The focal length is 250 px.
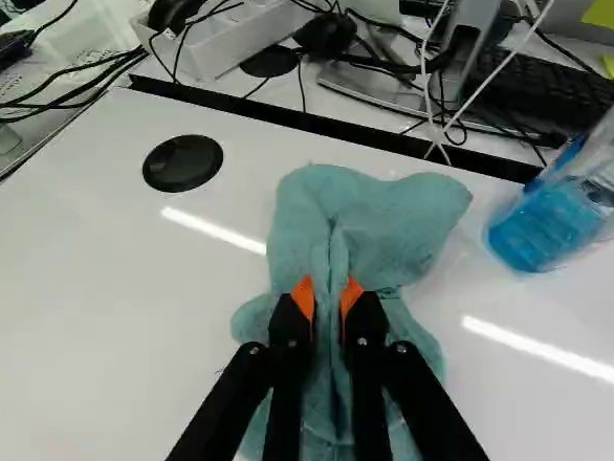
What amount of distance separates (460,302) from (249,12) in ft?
1.535

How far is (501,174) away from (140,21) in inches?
21.79

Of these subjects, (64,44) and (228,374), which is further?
(64,44)

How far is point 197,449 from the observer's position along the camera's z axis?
0.082 meters

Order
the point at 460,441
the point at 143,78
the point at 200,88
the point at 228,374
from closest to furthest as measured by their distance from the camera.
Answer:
the point at 460,441 < the point at 228,374 < the point at 200,88 < the point at 143,78

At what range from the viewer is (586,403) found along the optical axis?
0.155 m

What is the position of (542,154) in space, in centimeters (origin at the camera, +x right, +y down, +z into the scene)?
(27.3, -8.9, 27.1)

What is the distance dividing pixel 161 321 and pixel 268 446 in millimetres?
167

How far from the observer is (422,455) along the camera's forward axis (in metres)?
0.091

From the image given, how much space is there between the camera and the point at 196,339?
0.201m

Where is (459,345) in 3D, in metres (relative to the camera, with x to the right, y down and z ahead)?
(0.120, 0.091, 0.184)

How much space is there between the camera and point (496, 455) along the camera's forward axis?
5.81 inches

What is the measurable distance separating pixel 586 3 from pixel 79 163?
30.30 inches

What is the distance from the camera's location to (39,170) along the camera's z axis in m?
0.313

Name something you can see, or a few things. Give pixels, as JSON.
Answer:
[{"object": "towel", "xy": [374, 220]}]

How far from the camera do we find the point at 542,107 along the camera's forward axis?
0.278 metres

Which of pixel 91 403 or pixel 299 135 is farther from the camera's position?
pixel 299 135

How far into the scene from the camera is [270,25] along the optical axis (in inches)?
15.37
